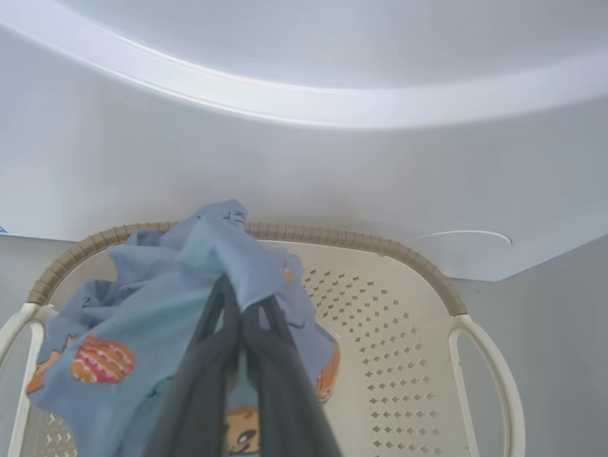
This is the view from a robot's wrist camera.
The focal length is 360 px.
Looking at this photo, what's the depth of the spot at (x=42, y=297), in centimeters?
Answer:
19.0 centimeters
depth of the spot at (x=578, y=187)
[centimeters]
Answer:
25.0 centimeters
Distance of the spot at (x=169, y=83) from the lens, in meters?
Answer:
0.159 meters
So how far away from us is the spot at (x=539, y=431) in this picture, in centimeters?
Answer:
36.1 centimeters
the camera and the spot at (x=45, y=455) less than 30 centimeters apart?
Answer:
yes
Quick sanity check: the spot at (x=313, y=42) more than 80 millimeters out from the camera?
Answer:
yes
